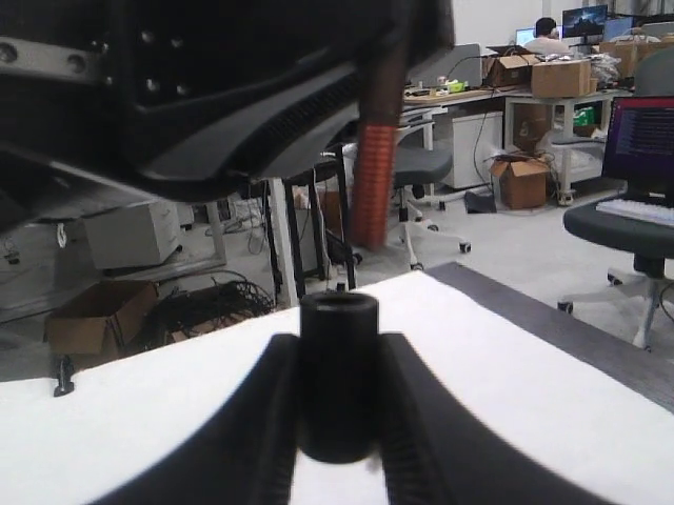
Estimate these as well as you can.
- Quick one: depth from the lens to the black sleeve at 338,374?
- 10.6cm
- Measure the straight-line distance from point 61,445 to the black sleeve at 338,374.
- 53.5cm
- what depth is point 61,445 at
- 52.3cm
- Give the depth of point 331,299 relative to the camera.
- 11.1cm
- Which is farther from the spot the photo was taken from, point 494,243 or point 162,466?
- point 494,243
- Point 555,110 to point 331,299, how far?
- 357.1cm
